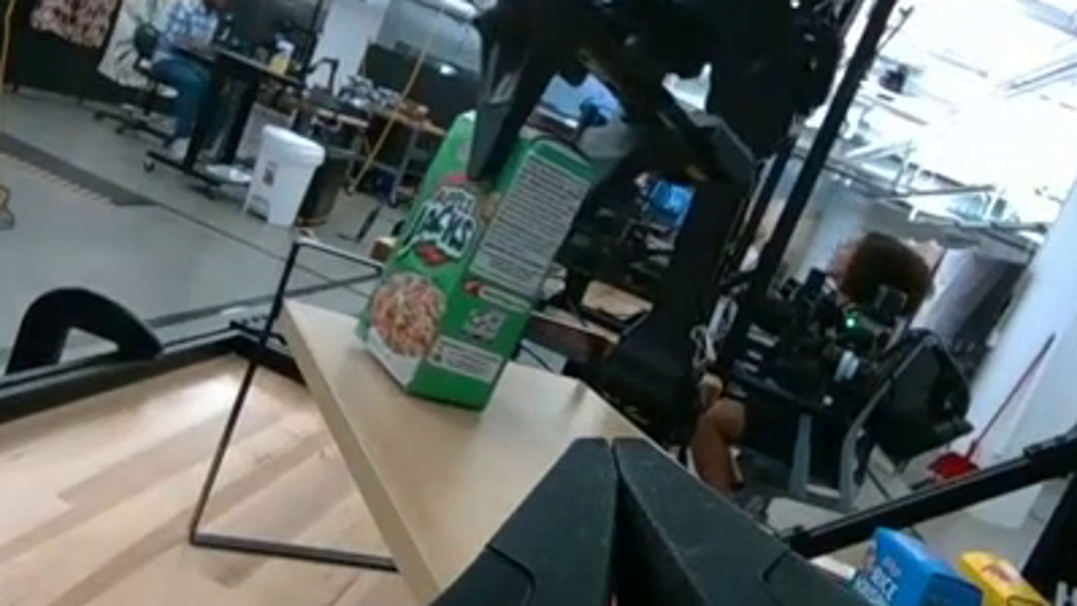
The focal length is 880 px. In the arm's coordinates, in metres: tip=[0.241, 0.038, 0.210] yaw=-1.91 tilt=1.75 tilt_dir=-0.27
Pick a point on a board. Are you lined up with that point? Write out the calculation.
Board: pixel (377, 426)
Spot straight below the gripper: below the picture
Error right in the picture ≈ -0.049 m
Error up in the picture ≈ 0.231 m
Picture right, in the arm's axes = (cos(yaw), sin(yaw)) = (cos(-1.91), sin(-1.91)) = (-0.333, -0.943)
Picture up, in the arm's axes = (-sin(yaw), cos(yaw)) = (0.943, -0.333)
Move = error right × picture right + error up × picture up = -0.049 × (-0.333, -0.943) + 0.231 × (0.943, -0.333) = (0.234, -0.031) m
Target = tip + move = (0.241, 0.038) + (0.234, -0.031) = (0.475, 0.007) m
Length of the move = √(0.234² + (-0.031)²) = 0.236 m
Lined up (within 0.02 m)? 0.236 ≥ 0.02, so no
